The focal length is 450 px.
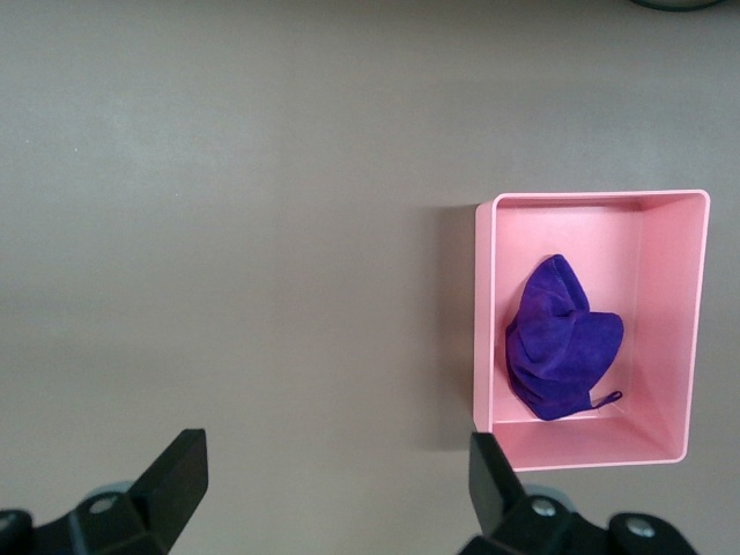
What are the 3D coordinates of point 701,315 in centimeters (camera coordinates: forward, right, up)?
(61.2, 45.4, -4.9)

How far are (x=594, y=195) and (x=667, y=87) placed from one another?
0.22 metres

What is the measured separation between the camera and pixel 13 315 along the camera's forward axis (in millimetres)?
565

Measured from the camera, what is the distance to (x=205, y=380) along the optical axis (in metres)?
0.59

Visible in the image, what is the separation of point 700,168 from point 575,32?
241 mm

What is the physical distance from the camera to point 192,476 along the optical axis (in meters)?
0.14

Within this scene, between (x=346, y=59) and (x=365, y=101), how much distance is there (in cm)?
5.4

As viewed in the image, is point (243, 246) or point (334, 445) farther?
point (334, 445)

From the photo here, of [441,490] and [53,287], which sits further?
[441,490]

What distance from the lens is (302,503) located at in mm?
626

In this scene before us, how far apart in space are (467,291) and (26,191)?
0.56m

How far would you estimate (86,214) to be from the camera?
550 mm

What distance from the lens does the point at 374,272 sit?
0.58 m

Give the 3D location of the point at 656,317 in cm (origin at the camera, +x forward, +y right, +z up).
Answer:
(57.0, 36.4, -4.9)

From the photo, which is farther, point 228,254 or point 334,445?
point 334,445

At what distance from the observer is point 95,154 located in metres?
0.54

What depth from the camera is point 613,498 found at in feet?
2.13

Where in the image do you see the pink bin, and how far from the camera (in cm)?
(487, 324), 51.4 cm
